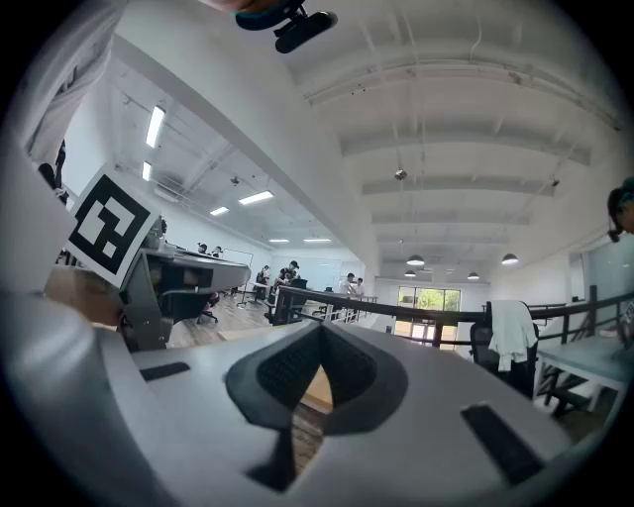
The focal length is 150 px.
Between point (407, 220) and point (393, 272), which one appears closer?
point (407, 220)

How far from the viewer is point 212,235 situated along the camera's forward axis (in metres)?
5.28

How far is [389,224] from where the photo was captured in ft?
14.85

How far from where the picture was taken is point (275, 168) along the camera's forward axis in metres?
1.51

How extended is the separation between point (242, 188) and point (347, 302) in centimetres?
471.3

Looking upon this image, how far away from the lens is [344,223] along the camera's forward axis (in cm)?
299.2

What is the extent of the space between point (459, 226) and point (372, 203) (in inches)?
114.55

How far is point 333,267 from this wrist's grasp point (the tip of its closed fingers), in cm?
569.1

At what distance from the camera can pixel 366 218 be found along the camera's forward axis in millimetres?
4272

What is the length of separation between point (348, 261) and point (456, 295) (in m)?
4.77

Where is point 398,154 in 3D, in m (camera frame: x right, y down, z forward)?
(1.244, -1.517, 1.974)

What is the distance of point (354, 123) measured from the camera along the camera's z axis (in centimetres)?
202.4

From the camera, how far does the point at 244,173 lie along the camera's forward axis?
140.23 inches

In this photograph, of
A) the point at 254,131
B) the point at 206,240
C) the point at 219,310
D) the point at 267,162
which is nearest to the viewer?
the point at 254,131

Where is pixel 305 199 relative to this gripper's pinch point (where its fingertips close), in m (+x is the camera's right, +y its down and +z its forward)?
(-0.193, -0.760, 1.892)

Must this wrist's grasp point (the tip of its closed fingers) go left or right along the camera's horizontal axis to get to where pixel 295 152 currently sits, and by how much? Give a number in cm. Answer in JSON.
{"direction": "left", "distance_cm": 29.5}

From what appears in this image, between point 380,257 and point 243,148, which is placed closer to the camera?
point 243,148

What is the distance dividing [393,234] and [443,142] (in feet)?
12.62

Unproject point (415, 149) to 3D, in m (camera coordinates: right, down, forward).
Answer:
(1.755, -1.871, 2.161)

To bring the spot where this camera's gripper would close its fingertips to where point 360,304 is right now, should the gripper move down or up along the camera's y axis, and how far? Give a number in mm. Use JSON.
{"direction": "down", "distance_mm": 408}

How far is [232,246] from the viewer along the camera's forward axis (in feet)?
19.45

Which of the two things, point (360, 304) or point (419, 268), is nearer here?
point (360, 304)

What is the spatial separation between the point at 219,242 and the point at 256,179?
3331 millimetres

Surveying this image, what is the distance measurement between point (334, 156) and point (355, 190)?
115.6 cm

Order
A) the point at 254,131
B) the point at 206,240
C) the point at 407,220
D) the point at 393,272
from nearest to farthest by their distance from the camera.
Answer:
1. the point at 254,131
2. the point at 407,220
3. the point at 206,240
4. the point at 393,272

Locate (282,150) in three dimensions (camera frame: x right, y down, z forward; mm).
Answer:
(-421, -1139, 1481)

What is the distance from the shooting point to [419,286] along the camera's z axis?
5.44 metres
